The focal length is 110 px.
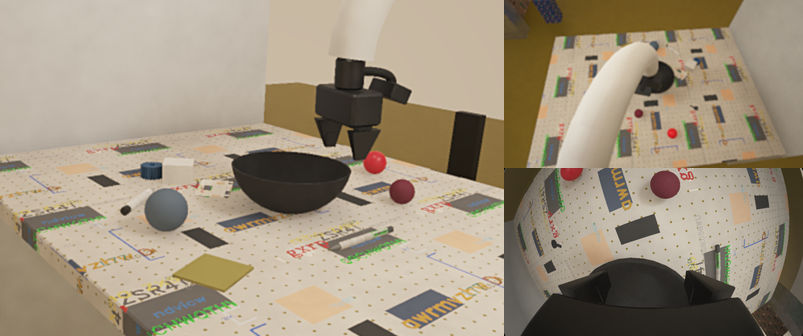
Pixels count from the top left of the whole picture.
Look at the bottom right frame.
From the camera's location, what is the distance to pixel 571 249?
17.6cm

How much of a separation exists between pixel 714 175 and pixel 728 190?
3.8 cm

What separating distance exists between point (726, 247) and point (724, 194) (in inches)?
3.91

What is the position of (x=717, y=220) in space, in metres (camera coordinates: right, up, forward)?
(0.111, 0.054, 0.152)

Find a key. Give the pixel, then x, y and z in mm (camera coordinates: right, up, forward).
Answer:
(555, 244), at (-225, 17, 170)

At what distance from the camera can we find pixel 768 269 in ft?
0.617

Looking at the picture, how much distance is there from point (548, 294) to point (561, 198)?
1.204 ft

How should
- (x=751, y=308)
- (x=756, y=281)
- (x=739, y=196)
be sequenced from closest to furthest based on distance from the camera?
(x=739, y=196) < (x=756, y=281) < (x=751, y=308)

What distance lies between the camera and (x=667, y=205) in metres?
0.148

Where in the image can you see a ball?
[665, 184]

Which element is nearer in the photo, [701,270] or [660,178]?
[660,178]

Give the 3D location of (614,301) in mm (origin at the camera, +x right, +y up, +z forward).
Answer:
(-81, -103, 194)

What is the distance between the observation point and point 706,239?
165 millimetres

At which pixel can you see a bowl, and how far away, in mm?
(643,284), 193 mm

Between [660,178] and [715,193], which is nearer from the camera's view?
[660,178]

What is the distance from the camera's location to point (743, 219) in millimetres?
147

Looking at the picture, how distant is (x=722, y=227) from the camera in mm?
156

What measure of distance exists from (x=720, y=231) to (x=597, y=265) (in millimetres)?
237

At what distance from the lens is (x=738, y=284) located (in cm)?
20.0

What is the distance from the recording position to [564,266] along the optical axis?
192 millimetres

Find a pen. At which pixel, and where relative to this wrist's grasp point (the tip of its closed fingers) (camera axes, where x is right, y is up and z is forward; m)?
[717,261], offset (0.127, 0.007, 0.074)
